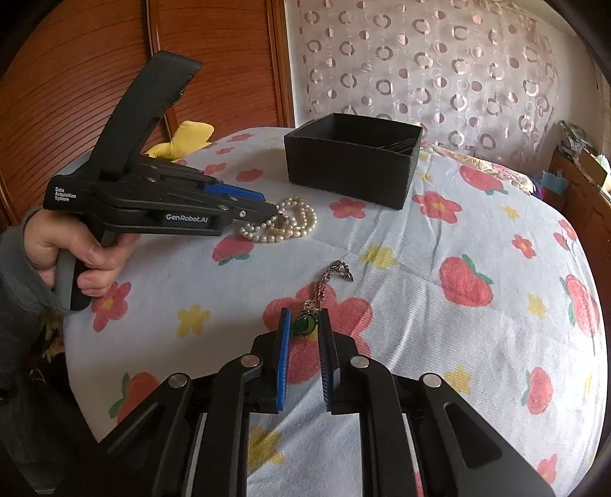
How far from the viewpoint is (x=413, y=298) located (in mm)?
141

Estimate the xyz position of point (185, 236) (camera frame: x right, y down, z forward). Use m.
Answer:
(-0.114, -0.020, 0.205)

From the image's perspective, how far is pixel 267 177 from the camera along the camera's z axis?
274 millimetres

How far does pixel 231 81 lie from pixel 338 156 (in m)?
1.026

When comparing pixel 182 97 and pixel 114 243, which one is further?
pixel 182 97

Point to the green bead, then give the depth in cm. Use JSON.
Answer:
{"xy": [304, 325], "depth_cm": 12.9}

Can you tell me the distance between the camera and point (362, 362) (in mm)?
76

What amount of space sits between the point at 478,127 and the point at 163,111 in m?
2.139

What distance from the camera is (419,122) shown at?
1572mm

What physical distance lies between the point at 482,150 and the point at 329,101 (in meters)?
1.438

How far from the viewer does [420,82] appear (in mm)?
1318

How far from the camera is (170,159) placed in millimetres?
619

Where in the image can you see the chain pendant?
(332, 275)

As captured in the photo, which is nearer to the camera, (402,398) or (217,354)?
(402,398)

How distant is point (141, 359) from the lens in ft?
0.392

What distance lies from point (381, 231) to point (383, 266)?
39mm

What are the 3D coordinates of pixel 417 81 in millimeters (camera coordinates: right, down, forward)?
(902, -1408, 1323)

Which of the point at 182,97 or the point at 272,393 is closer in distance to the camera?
the point at 272,393

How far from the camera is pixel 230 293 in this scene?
15.6cm
